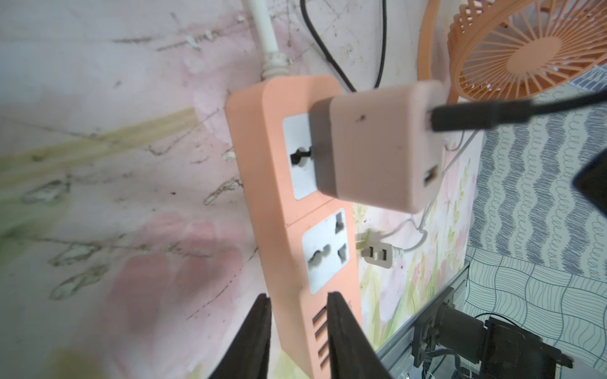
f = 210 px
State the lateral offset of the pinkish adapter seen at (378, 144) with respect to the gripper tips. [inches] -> 1.0 inches right.
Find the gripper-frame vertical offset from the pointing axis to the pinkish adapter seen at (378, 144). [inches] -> 2.6 inches up.
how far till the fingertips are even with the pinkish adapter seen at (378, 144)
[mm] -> 7 millimetres.
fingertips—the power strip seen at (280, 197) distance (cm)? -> 4.7 centimetres.
